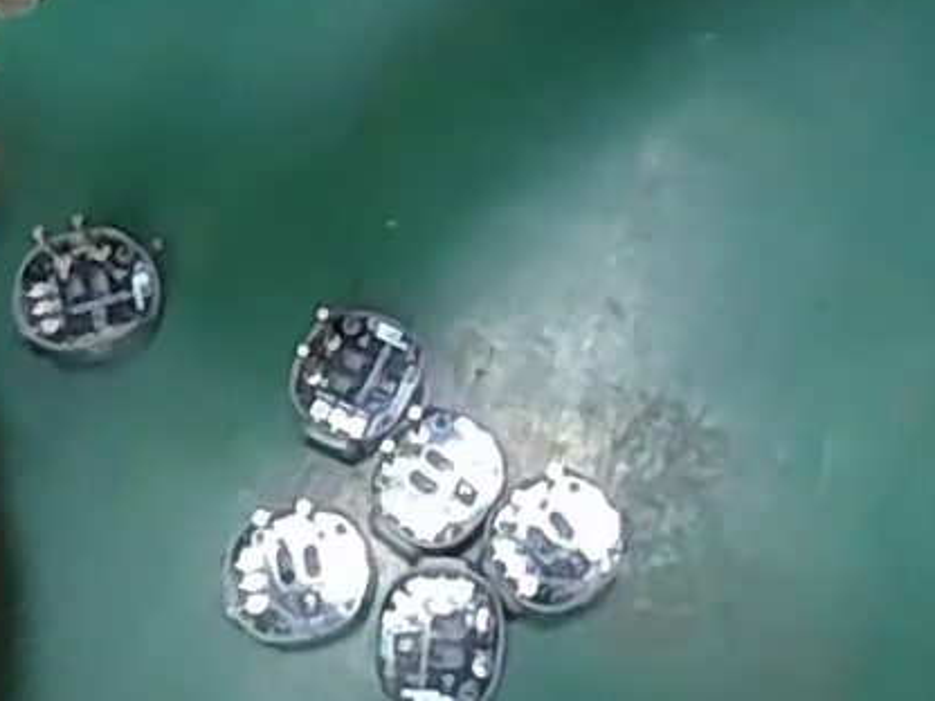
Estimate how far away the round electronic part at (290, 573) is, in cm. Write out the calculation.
Edges: (223, 573), (375, 573)
True size ≈ 2.9 cm
Size in pixels = 375 - 223 = 152 px
Focal length ≈ 1390 px
Distance from the camera = focal length * true size / size in pixels = 1390 * 2.9 / 152 = 26.5 cm
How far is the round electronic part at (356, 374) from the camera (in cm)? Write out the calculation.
Edges: (355, 308), (355, 461)
True size ≈ 3.1 cm
Size in pixels = 461 - 308 = 153 px
Distance from the camera = focal length * true size / size in pixels = 1390 * 3.1 / 153 = 28.2 cm
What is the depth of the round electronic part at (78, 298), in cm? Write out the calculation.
Edges: (13, 292), (164, 292)
True size ≈ 3.2 cm
Size in pixels = 164 - 13 = 151 px
Distance from the camera = focal length * true size / size in pixels = 1390 * 3.2 / 151 = 29.5 cm
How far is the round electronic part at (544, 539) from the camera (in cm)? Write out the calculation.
Edges: (554, 463), (554, 616)
True size ≈ 3.0 cm
Size in pixels = 616 - 463 = 153 px
Distance from the camera = focal length * true size / size in pixels = 1390 * 3.0 / 153 = 27.3 cm
